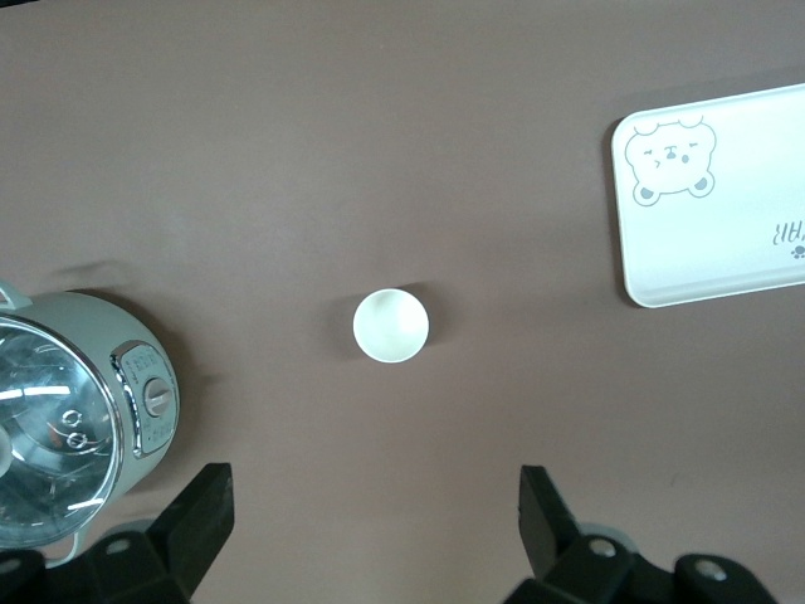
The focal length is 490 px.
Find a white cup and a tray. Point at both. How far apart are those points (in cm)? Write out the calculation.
White cup: at (390, 326), depth ≈ 50.0 cm
Tray: at (711, 170), depth ≈ 55.1 cm
Difference across the image ≈ 40.4 cm
Depth difference = 55.1 − 50.0 = 5.1 cm
Total distance = √(difference across the image² + depth difference²) = √(40.4² + 5.1²) = 40.7 cm
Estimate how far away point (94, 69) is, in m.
0.54
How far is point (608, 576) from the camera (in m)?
0.10
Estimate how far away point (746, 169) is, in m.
0.55
